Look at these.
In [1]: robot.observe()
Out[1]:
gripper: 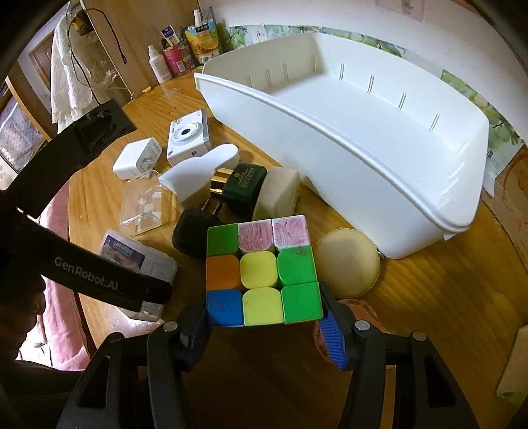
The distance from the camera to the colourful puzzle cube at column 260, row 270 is 0.096 meters.
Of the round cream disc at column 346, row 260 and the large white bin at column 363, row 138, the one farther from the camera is the large white bin.
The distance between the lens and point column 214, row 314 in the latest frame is 0.089 meters.
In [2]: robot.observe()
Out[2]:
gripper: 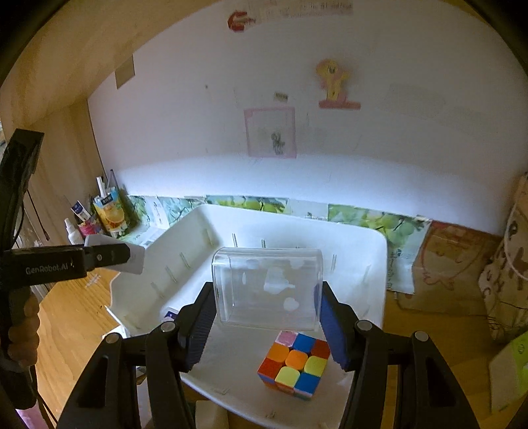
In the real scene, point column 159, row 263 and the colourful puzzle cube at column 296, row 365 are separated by 0.244 meters, point to point.
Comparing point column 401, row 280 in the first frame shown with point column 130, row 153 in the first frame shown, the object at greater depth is point column 130, row 153 in the first frame shown.
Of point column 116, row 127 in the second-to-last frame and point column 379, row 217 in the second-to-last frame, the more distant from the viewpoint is point column 379, row 217 in the second-to-last frame.
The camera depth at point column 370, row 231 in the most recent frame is 0.235 meters.
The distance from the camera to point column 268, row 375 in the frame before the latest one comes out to 0.122 meters.
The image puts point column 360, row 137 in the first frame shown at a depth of 0.201 meters.
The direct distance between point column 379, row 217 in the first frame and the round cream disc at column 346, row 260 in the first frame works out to 0.039 meters.
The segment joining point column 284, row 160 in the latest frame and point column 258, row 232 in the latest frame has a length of 0.121 meters.
